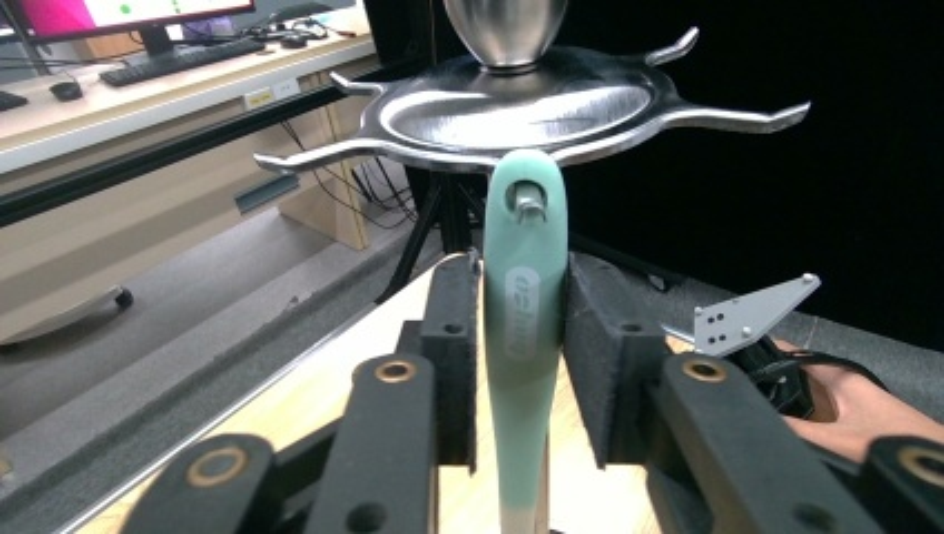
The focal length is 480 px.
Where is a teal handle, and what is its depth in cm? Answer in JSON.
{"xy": [526, 225], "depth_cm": 9.5}
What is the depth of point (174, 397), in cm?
141.7
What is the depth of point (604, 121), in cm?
10.9
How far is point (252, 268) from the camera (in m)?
1.932
